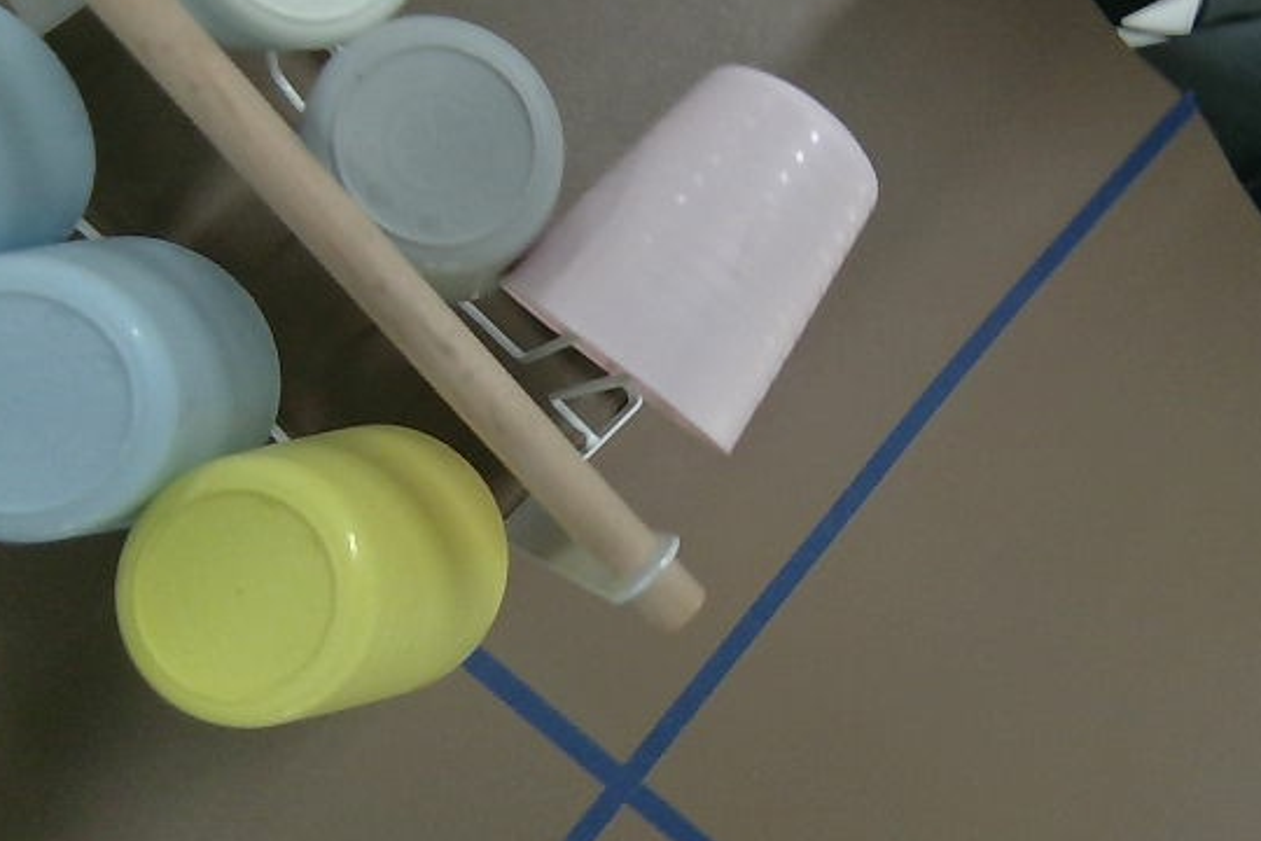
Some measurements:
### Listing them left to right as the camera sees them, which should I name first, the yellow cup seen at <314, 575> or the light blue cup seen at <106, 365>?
the light blue cup

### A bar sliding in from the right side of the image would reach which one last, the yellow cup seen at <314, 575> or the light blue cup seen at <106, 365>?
the light blue cup

